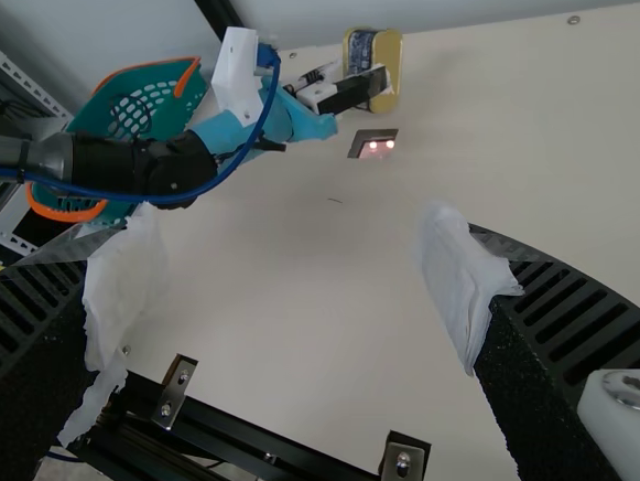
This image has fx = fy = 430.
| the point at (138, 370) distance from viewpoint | 0.55 m. |
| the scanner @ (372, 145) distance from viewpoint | 0.58 m. |
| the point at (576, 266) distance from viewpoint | 0.41 m. |
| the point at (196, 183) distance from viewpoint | 0.39 m. |
